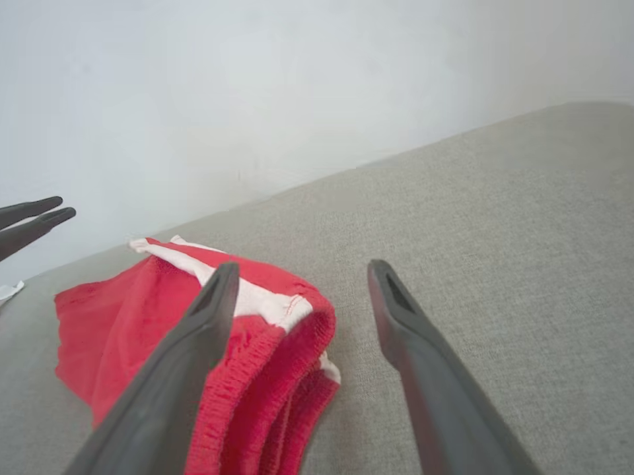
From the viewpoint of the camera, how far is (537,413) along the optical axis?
0.140 meters

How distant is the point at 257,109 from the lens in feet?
1.811

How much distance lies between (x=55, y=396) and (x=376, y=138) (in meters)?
0.543

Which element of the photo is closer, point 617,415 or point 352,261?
point 617,415

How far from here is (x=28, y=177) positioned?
64.0 centimetres

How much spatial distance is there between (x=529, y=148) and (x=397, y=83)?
0.877ft

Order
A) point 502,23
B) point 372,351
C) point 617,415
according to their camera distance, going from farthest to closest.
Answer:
point 502,23, point 372,351, point 617,415

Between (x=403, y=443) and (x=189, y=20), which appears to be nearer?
(x=403, y=443)

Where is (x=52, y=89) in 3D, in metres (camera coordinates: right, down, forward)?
(-0.452, -0.254, 0.549)

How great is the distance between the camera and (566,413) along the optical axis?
13.6 centimetres

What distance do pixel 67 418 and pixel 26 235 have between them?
0.565 feet

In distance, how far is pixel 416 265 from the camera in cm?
23.4

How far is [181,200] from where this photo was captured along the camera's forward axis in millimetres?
650

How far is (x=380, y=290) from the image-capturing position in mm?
96

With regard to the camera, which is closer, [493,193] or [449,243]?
[449,243]

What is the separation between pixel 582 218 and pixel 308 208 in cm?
24.2

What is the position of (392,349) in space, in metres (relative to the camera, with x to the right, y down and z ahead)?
(0.020, 0.030, 0.084)

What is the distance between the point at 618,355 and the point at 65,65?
0.755m

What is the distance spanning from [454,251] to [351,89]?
1.269 feet

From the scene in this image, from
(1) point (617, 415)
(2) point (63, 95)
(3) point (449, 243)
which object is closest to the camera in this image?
(1) point (617, 415)

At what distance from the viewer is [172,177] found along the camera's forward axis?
624 millimetres

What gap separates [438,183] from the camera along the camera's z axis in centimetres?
31.5

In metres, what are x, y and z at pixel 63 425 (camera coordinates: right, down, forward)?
(-0.195, 0.144, 0.228)
